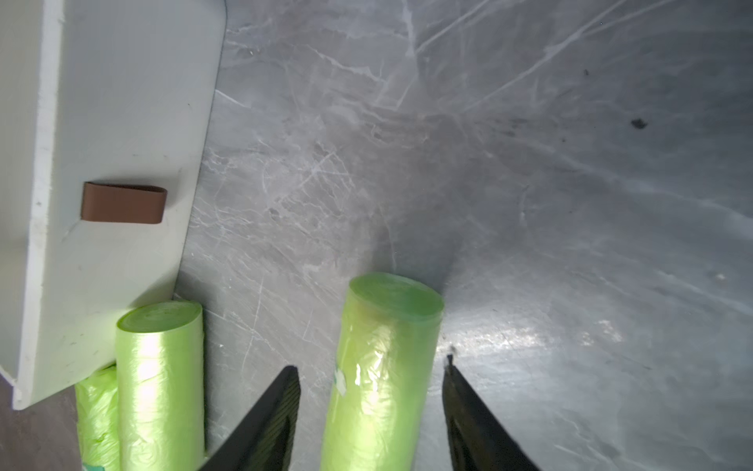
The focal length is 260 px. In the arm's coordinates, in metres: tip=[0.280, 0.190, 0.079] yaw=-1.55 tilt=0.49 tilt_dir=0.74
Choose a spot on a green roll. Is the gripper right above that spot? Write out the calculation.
Green roll: at (98, 442)
Going straight down, the gripper lands at: (407, 311)
Gap right in the image ≈ -0.224 m
Gap up in the image ≈ -0.108 m
Image right, in the arm's axes = (cos(yaw), sin(yaw)) = (cos(-1.55), sin(-1.55)) = (0.021, -1.000)
Image up, in the arm's axes = (-sin(yaw), cos(yaw)) = (1.000, 0.021)
Move = gap right × image right + gap up × image up = -0.224 × (0.021, -1.000) + (-0.108) × (1.000, 0.021) = (-0.113, 0.222) m
New position = tip + move = (0.280, 0.190) + (-0.113, 0.222) = (0.167, 0.412) m
Length of the move = √((-0.113)² + 0.222²) = 0.249 m
Lined up (within 0.02 m)? 0.249 ≥ 0.02, so no
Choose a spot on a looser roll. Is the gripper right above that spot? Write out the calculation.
Looser roll: at (160, 331)
Going straight down, the gripper lands at: (407, 311)
Gap right in the image ≈ -0.153 m
Gap up in the image ≈ -0.018 m
Image right, in the arm's axes = (cos(yaw), sin(yaw)) = (cos(-1.55), sin(-1.55)) = (0.021, -1.000)
Image up, in the arm's axes = (-sin(yaw), cos(yaw)) = (1.000, 0.021)
Move = gap right × image right + gap up × image up = -0.153 × (0.021, -1.000) + (-0.018) × (1.000, 0.021) = (-0.021, 0.153) m
New position = tip + move = (0.280, 0.190) + (-0.021, 0.153) = (0.259, 0.343) m
Length of the move = √((-0.021)² + 0.153²) = 0.154 m
Lined up (within 0.02 m)? 0.154 ≥ 0.02, so no
